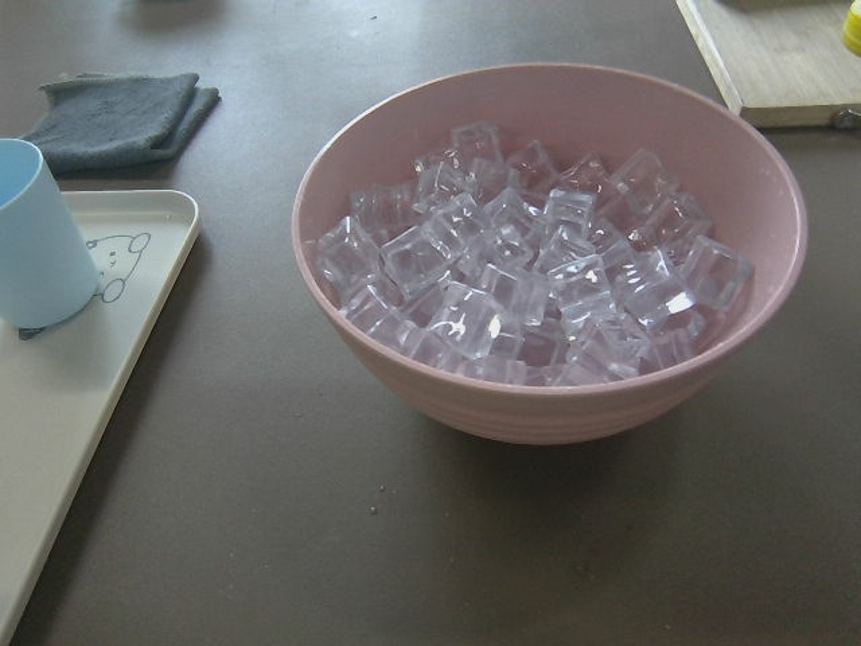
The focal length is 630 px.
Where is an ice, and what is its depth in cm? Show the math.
Location: (716, 272)
Edge pixels: (697, 299), (729, 247)
Size in the image = √((729 - 697)² + (299 - 247)²) = 61 px
Real size ≈ 2.6 cm
Distance = focal length × real size / size in the image = 630 × 2.6 / 61 = 26.9 cm
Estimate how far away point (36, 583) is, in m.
0.27
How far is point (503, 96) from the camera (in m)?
0.32
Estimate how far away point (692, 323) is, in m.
0.26
